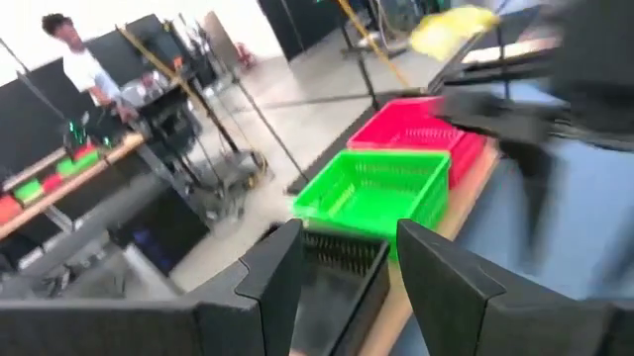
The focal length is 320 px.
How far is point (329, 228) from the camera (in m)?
0.335
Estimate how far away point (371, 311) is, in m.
0.280
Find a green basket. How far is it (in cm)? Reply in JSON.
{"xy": [374, 188], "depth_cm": 44.2}
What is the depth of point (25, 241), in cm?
293.2
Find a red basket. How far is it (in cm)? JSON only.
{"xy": [403, 128], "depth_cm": 47.9}
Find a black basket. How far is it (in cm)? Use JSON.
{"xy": [347, 276], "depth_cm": 34.4}
